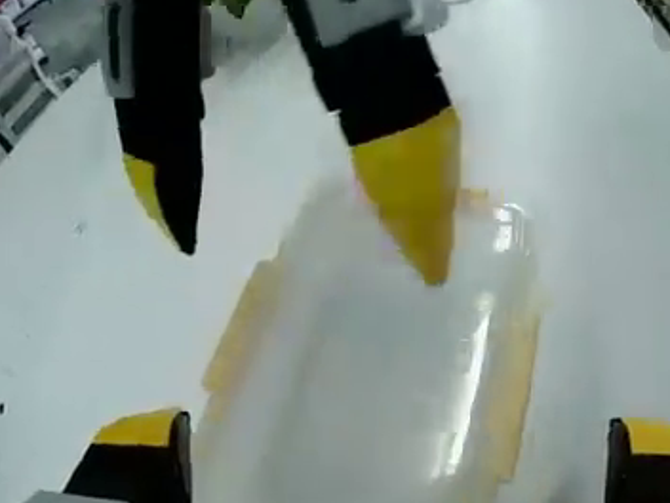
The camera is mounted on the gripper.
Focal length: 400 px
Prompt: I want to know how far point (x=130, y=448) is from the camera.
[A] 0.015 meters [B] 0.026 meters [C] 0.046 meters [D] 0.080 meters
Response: [D]

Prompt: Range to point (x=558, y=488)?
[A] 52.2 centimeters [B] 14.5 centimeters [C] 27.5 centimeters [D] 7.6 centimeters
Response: [B]

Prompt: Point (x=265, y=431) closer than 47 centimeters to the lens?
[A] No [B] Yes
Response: [B]

